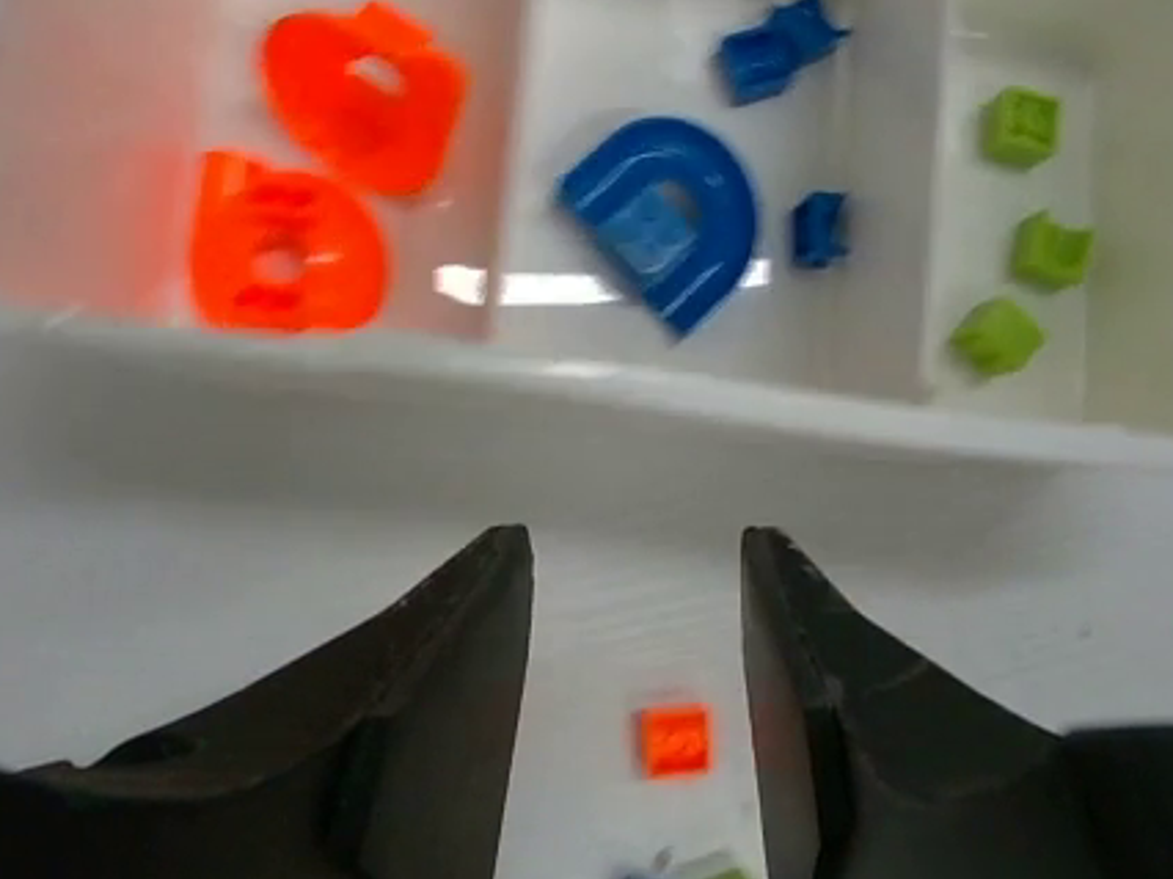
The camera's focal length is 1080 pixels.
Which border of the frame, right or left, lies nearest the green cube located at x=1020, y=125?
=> right
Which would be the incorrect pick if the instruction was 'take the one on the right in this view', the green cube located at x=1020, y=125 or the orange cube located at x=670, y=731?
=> the orange cube
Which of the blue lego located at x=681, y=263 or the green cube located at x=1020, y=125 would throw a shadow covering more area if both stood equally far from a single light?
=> the blue lego
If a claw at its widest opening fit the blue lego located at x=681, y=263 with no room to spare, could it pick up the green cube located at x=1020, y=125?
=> yes
